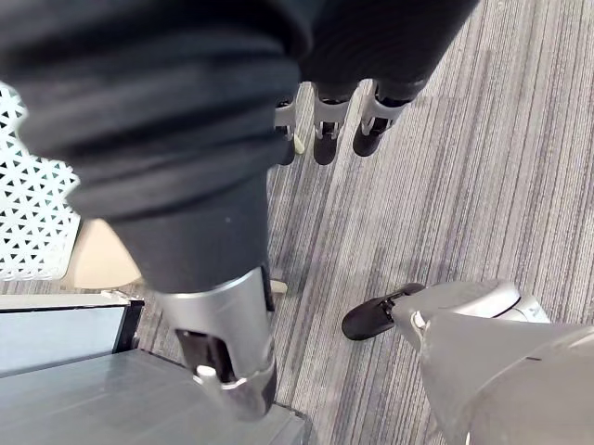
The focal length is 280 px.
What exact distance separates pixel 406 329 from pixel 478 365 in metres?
0.196

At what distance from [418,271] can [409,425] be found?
286 millimetres

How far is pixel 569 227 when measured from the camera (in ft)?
1.654

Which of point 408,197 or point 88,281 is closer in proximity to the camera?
point 88,281

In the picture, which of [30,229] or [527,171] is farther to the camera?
[527,171]

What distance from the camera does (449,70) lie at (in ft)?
2.048

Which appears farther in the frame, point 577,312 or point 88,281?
point 577,312

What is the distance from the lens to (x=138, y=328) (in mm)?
745

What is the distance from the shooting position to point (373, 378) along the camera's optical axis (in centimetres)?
55.4

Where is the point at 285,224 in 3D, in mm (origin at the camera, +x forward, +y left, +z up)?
(676, 10, 21)

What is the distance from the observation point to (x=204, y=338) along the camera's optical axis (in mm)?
61

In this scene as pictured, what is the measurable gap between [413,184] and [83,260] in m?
0.586

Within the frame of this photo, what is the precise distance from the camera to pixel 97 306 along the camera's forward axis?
0.659 m

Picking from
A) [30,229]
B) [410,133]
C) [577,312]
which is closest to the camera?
[30,229]

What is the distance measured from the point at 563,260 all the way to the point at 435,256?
0.209 m

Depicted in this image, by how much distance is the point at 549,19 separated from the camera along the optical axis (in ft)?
1.892

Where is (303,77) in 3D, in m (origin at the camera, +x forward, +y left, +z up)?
(0.077, -0.004, 0.043)

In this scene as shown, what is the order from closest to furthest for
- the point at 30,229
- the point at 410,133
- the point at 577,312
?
the point at 30,229
the point at 577,312
the point at 410,133

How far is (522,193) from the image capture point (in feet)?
1.759

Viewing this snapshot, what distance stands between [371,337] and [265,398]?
537 millimetres

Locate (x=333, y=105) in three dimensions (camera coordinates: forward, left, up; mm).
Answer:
(143, -22, 65)

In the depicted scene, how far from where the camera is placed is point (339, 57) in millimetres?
69

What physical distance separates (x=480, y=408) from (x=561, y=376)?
0.037m
